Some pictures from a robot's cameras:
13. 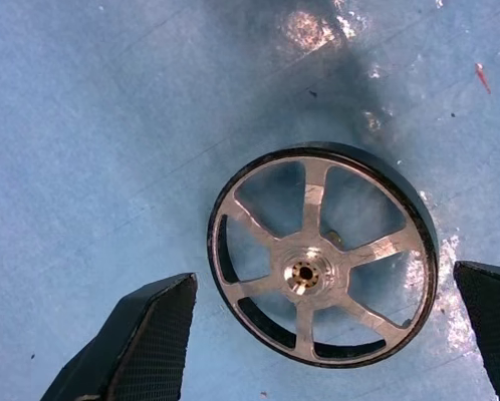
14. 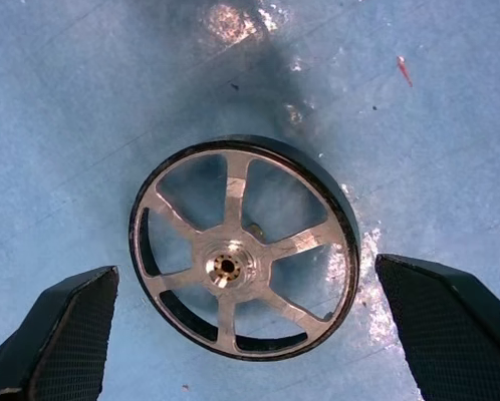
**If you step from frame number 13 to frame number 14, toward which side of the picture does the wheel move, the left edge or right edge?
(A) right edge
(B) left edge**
B

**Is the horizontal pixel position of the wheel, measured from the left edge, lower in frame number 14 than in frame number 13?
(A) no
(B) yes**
B

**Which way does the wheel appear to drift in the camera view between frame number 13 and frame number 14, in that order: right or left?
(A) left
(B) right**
A

